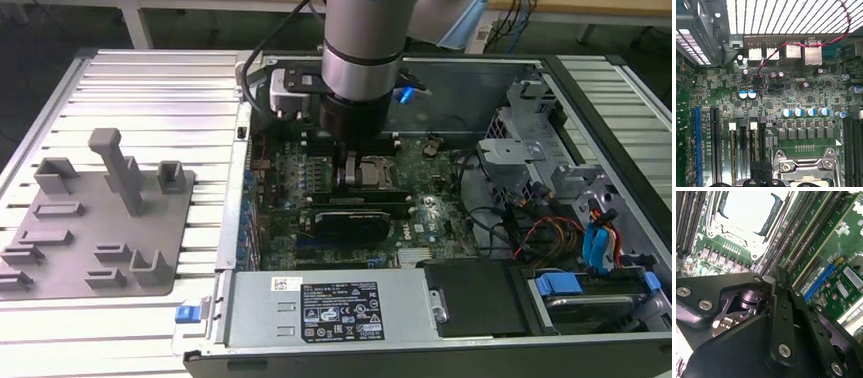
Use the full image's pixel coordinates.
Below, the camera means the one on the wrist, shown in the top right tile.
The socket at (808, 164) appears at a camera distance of 19.5 cm.
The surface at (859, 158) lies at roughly 20.6 cm from the camera.
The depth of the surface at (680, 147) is 12.9 cm.
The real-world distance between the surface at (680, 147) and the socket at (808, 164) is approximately 13.2 cm.
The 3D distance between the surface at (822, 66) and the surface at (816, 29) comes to 5.8 cm.
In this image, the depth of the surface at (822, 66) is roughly 21.0 cm.
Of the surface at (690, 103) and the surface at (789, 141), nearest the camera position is the surface at (690, 103).
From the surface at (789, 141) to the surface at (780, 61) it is 8.7 cm.
